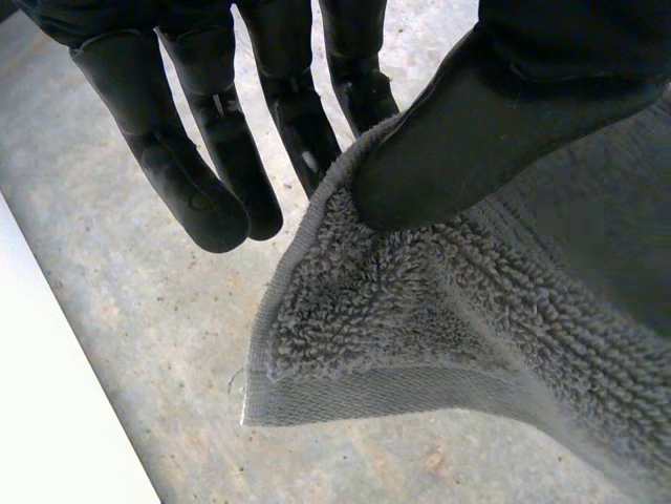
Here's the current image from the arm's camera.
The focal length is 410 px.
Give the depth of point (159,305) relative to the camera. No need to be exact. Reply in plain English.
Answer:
The z-distance from the camera to point (159,305) is 64 centimetres.
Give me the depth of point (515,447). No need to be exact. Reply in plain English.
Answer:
The z-distance from the camera to point (515,447) is 49 centimetres.
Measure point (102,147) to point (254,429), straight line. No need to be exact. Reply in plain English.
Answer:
Straight-line distance, point (102,147) to point (254,429): 59 centimetres.
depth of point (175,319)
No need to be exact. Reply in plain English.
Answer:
The camera depth at point (175,319) is 63 centimetres.
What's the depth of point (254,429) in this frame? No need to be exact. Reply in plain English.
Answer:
Point (254,429) is at a depth of 56 centimetres.
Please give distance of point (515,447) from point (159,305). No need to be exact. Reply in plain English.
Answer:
The segment joining point (515,447) and point (159,305) has a length of 54 centimetres.
